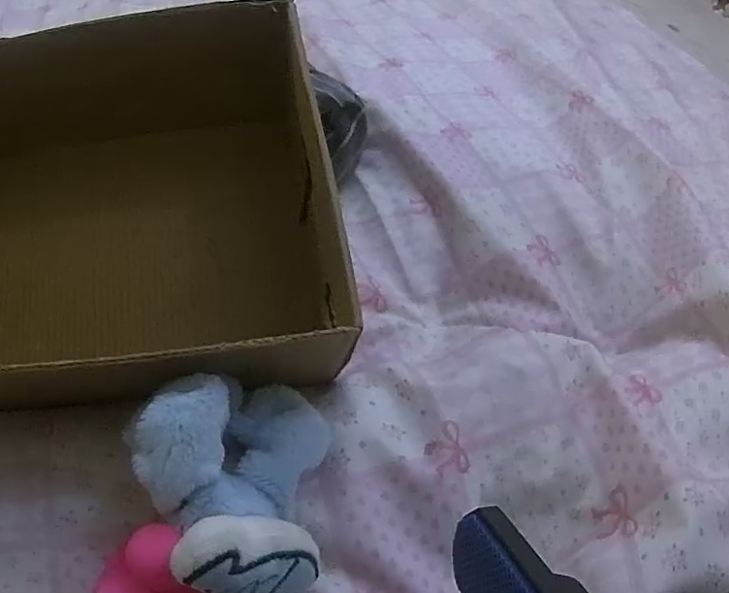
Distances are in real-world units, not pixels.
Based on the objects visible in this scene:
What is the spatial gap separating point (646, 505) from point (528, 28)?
1.903 ft

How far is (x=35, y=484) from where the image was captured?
0.783ft

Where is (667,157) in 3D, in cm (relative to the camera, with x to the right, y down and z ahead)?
(27.5, -12.3, 47.2)

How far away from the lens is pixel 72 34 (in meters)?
0.26

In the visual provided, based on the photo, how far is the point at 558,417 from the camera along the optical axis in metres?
0.28

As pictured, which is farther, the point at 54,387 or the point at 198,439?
the point at 54,387

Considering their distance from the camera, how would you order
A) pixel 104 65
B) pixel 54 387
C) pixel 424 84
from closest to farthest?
pixel 54 387, pixel 104 65, pixel 424 84

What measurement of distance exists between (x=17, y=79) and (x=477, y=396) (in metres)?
0.30

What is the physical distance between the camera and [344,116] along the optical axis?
39.3cm

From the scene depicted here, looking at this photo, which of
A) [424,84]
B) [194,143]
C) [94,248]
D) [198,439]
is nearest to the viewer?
[198,439]

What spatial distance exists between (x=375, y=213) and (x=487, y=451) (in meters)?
0.19

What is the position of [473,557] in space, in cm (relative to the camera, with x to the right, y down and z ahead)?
(2.2, 4.7, 10.2)

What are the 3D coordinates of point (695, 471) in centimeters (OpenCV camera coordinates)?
(15.9, 7.4, 23.9)

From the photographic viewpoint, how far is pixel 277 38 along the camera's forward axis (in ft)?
0.98

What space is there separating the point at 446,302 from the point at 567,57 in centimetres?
37.7

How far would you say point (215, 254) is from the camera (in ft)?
1.08

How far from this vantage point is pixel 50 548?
22.1 cm

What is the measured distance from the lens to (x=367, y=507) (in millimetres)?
247

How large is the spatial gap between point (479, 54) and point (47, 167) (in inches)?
16.75

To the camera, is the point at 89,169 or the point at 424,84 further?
the point at 424,84

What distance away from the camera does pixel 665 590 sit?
0.19 meters

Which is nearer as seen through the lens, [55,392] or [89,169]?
[55,392]

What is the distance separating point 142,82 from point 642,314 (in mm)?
323
